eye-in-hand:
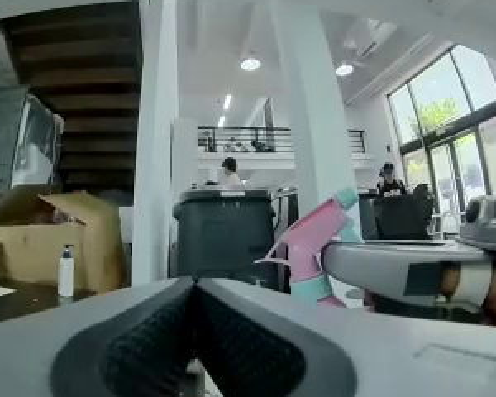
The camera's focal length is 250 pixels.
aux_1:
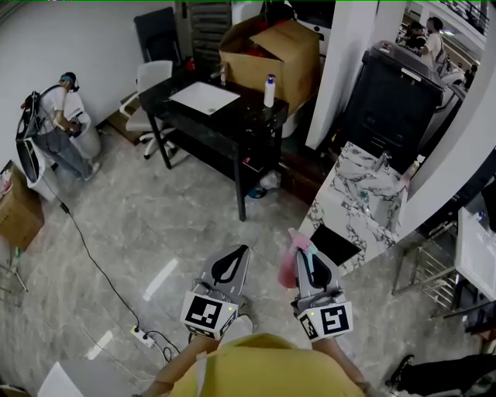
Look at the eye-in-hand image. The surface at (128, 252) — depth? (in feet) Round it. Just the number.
5
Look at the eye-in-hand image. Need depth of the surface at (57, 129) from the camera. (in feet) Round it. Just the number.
5
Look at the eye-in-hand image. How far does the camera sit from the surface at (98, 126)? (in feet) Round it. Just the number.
7
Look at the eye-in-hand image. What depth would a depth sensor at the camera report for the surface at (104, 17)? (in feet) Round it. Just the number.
5
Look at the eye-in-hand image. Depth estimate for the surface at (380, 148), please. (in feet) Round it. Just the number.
25
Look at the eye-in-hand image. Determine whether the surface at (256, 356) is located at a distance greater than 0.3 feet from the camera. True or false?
false
